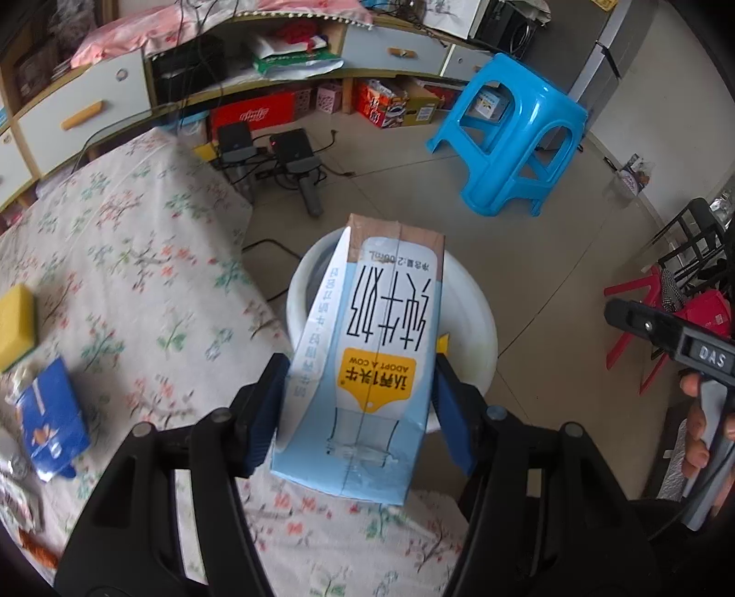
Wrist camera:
[INFO] the surface at <187, 182> / the surface at <544, 219> distance: 43.8 inches.
[INFO] sensor-to-surface at <469, 94> distance: 26.9 inches.
[INFO] the surface at <187, 182> distance to camera: 9.2 inches.
[INFO] more remote of the surface at <283, 442> and the surface at <544, 219>: The surface at <544, 219>.
[INFO] closer: the surface at <208, 173> or the surface at <490, 119>: The surface at <208, 173>.
[INFO] 3D distance between the surface at <540, 299> and the surface at <283, 442>: 32.0 inches.
